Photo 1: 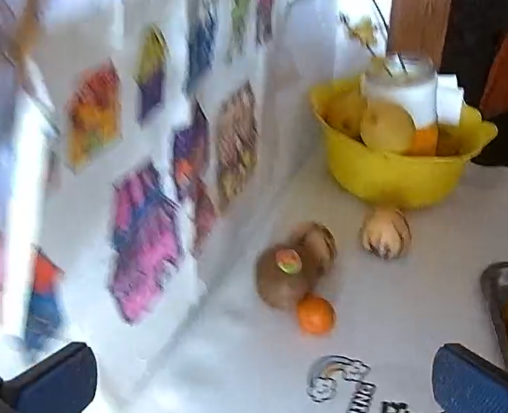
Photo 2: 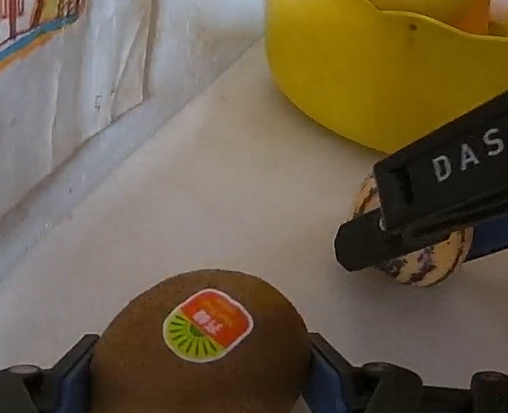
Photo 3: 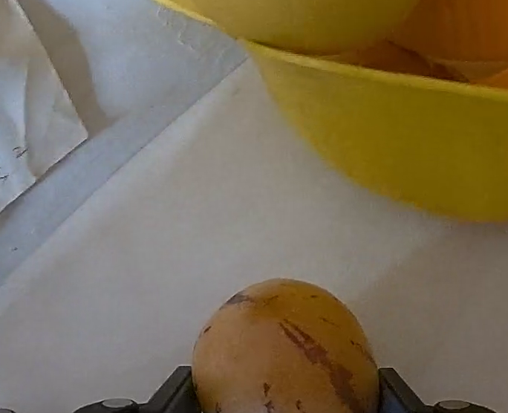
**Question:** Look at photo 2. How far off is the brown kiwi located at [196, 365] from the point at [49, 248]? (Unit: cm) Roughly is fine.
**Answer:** 11 cm

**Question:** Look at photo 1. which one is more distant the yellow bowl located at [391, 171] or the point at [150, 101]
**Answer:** the yellow bowl located at [391, 171]

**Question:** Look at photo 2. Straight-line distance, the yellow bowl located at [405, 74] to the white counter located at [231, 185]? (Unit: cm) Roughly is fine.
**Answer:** 10 cm

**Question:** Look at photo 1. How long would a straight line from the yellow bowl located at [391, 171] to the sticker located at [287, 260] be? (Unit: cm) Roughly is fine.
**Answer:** 16 cm

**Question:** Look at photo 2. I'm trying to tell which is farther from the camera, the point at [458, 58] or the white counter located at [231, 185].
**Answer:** the white counter located at [231, 185]

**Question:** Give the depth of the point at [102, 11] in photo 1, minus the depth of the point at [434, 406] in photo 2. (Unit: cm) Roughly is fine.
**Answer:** 15 cm

